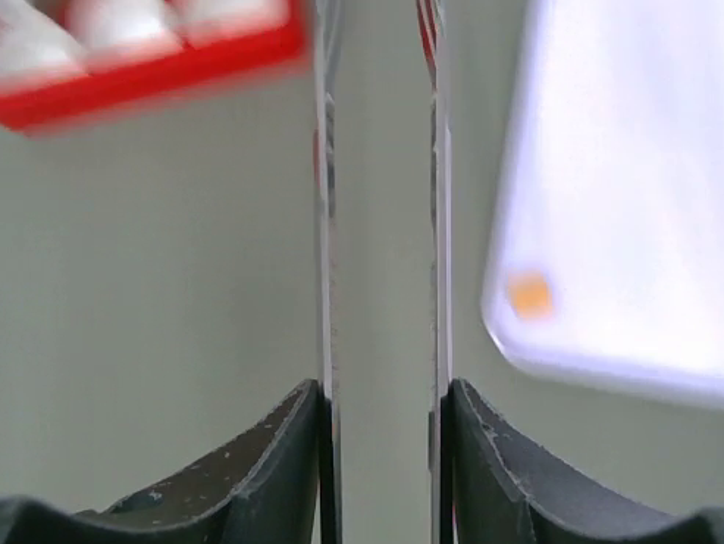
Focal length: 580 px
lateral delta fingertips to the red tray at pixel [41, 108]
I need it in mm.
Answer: left by 257 mm
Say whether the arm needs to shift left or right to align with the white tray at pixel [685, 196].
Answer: right
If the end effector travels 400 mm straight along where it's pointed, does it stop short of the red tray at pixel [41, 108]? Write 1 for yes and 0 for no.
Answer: 0
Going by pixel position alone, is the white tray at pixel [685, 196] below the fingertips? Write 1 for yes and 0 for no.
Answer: 0
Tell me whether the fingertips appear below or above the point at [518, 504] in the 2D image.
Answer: above
